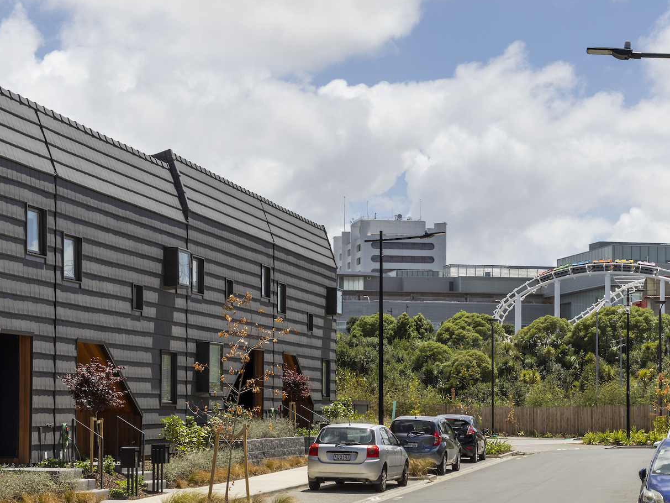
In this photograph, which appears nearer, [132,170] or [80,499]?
[80,499]

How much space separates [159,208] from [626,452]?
2504 cm

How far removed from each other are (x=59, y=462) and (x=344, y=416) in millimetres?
20529

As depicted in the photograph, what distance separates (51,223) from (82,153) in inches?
110

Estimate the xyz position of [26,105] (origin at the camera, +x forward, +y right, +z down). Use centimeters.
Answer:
(2490, -697, -330)

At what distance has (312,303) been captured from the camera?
4324 cm

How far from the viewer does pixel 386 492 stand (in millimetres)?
25624

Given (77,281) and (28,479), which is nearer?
(28,479)

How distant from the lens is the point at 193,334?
106ft

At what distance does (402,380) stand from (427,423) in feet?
136

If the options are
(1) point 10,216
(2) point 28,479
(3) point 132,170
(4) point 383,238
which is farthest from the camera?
(4) point 383,238

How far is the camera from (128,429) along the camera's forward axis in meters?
28.7

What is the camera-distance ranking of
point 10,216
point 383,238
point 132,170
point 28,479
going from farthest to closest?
point 383,238 → point 132,170 → point 10,216 → point 28,479

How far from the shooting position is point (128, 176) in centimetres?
2926

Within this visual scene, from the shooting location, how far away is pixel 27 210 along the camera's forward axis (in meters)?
23.9

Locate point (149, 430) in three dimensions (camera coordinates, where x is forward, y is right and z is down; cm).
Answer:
(2859, -481, 463)

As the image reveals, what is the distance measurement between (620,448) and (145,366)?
1181 inches

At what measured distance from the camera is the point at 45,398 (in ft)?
78.3

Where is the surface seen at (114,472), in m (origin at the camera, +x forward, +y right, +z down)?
(24.46, -4.89, 4.91)

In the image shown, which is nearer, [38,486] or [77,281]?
[38,486]

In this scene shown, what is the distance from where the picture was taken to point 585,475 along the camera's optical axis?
3091 centimetres

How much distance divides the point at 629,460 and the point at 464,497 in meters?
16.7

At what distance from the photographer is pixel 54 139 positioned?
2572 centimetres
